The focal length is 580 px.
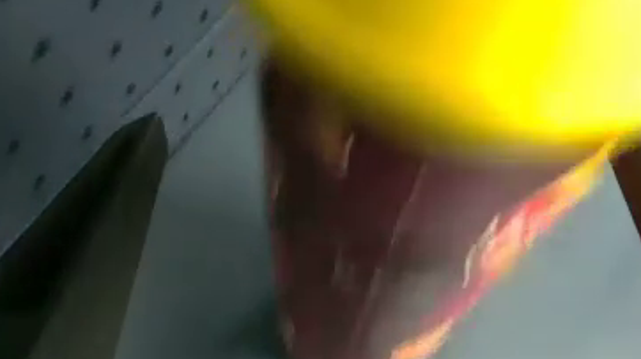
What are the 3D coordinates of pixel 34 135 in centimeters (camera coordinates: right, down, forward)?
(-10.1, -1.6, 20.9)

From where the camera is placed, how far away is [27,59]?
0.623 feet

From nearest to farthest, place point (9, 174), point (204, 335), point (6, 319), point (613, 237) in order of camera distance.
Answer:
point (6, 319) < point (9, 174) < point (204, 335) < point (613, 237)

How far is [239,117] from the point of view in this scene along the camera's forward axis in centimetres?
30.7

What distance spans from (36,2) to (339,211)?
5.68 inches

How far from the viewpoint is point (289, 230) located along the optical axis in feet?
0.348

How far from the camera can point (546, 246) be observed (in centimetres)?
27.2

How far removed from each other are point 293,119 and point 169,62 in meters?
0.198

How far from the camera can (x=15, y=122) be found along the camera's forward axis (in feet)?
0.651

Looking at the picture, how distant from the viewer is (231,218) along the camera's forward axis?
27.7 centimetres

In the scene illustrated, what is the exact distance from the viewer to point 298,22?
60mm

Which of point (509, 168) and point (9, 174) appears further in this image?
point (9, 174)

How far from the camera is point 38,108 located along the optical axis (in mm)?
204

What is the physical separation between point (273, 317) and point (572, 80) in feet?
0.700

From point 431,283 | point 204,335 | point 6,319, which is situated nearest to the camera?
point 6,319

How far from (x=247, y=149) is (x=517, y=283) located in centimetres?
14.6

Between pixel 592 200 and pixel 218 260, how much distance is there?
18.4 centimetres

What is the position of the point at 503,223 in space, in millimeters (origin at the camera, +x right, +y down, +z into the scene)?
(26, 6, 83)

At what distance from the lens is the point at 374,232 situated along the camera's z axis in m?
0.086

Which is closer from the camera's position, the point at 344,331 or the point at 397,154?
the point at 397,154

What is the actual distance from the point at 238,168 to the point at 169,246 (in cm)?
5.1

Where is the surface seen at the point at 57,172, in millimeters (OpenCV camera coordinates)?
(-101, -3, 229)

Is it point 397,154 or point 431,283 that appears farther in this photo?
point 431,283
